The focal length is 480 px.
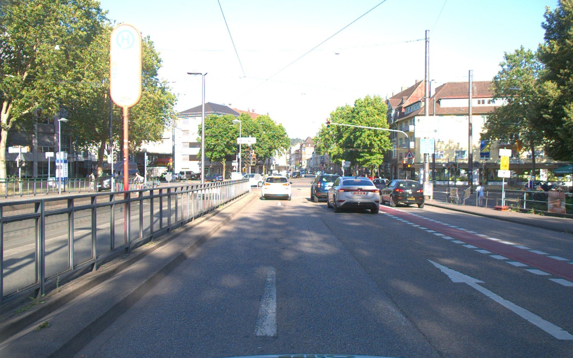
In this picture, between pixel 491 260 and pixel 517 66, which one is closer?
pixel 491 260

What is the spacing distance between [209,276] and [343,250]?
3558 mm

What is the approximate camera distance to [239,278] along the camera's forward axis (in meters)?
7.04

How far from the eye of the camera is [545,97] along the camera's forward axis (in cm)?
3806

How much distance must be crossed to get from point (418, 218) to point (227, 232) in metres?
8.52

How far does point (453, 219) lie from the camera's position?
18.4m

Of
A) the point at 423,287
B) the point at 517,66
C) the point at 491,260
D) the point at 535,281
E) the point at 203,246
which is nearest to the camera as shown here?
the point at 423,287

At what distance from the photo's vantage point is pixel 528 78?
5521cm

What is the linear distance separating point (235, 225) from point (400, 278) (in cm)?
774

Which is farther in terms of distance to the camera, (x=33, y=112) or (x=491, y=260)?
(x=33, y=112)

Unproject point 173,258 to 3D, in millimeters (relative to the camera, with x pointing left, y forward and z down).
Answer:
(1939, 7945, 1301)

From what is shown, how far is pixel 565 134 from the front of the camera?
36.6 metres

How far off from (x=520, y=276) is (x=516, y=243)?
421cm

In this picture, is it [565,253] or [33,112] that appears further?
[33,112]

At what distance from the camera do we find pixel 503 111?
55.7 m

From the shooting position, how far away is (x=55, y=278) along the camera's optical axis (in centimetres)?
514

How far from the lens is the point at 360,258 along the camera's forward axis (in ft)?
30.2

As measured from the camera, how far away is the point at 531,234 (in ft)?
44.9

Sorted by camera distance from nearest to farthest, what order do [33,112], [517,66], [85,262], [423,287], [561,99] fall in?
[85,262] → [423,287] → [561,99] → [33,112] → [517,66]

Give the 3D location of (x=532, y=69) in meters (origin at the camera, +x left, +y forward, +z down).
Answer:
(-28.48, 56.86, -11.94)

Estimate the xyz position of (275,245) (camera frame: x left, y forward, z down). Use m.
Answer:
(0.35, 10.55, 1.44)

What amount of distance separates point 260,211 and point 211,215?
4.57 meters

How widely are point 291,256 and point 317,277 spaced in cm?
172
